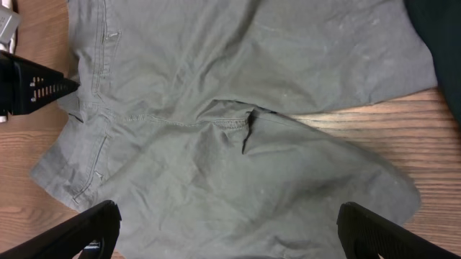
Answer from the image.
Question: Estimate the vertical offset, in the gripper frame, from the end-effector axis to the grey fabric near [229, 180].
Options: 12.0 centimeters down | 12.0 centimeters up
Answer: 12.0 centimeters down

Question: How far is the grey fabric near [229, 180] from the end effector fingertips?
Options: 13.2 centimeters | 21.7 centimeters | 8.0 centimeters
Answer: 21.7 centimeters

